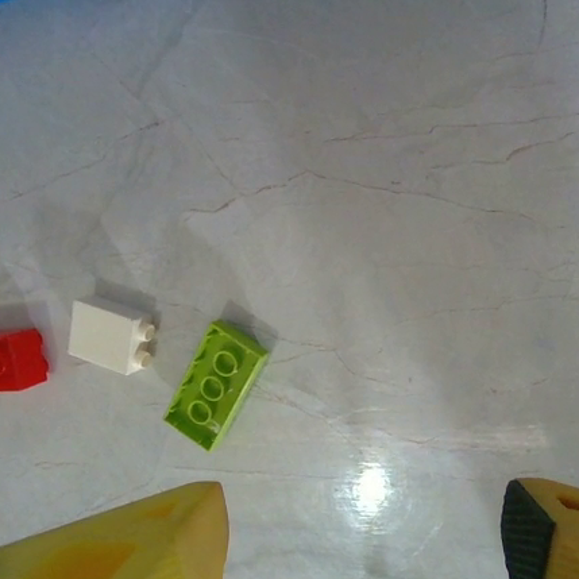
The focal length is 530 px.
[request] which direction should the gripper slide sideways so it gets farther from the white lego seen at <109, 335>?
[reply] right
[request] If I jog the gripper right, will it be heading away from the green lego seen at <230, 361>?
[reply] yes
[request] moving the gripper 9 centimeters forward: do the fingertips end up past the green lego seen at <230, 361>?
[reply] no
